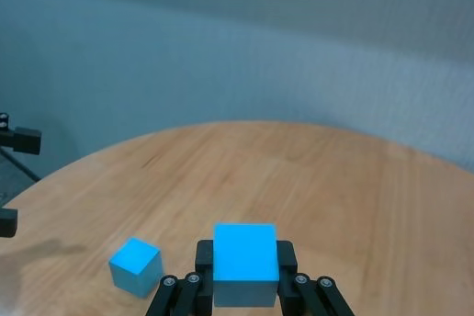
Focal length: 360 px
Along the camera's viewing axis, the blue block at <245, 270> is 14.9 centimeters out.
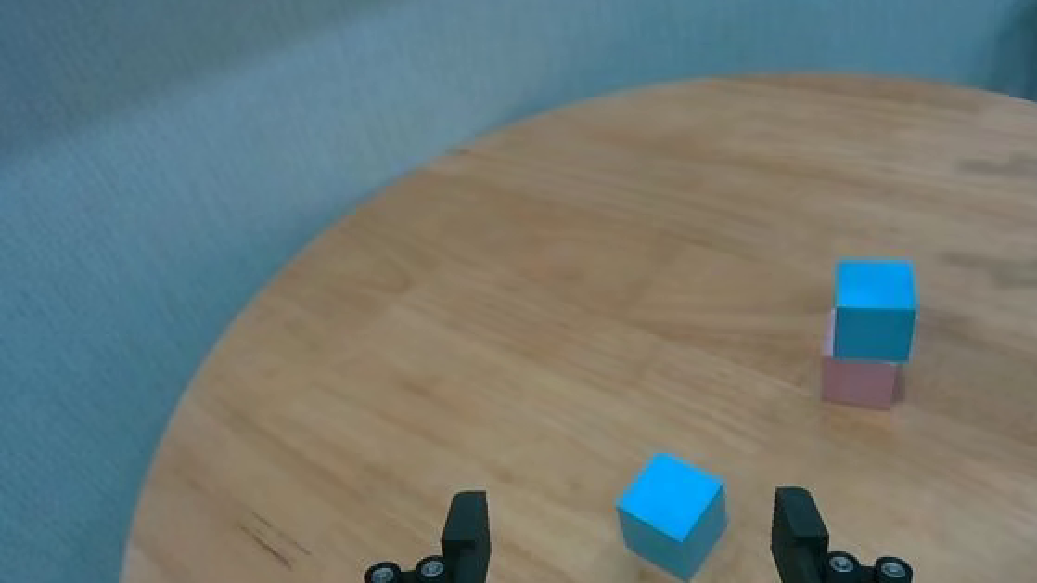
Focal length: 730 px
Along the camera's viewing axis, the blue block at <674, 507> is 26.7 centimeters out.
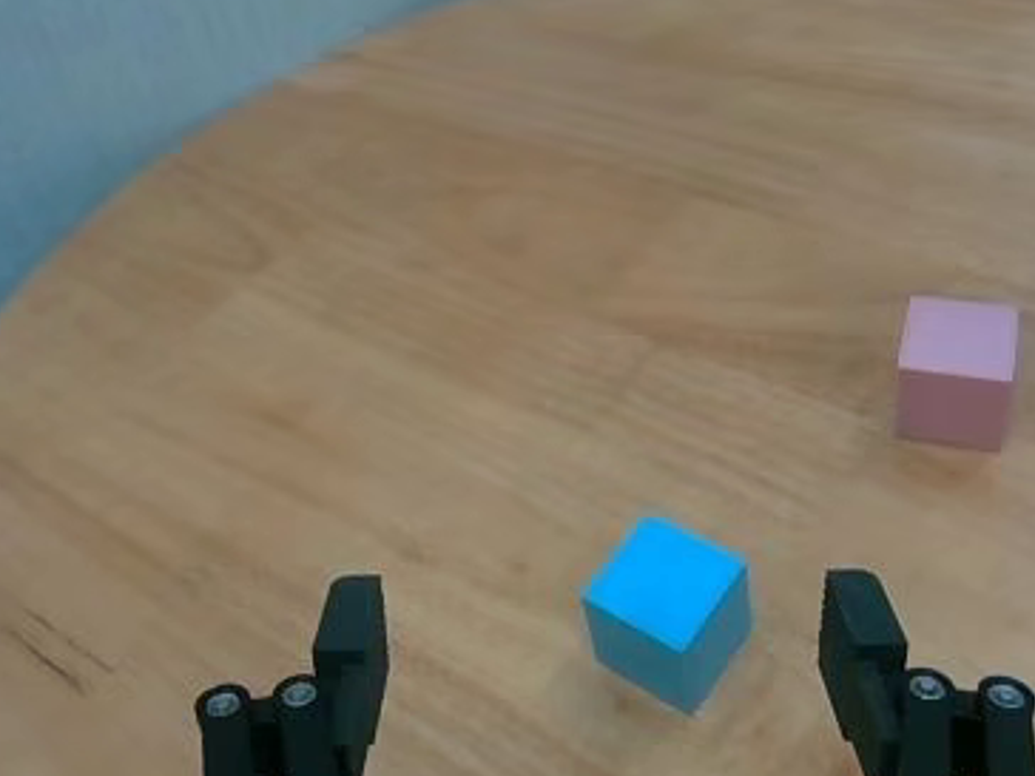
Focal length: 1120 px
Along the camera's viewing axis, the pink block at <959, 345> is 31.2 centimeters out.
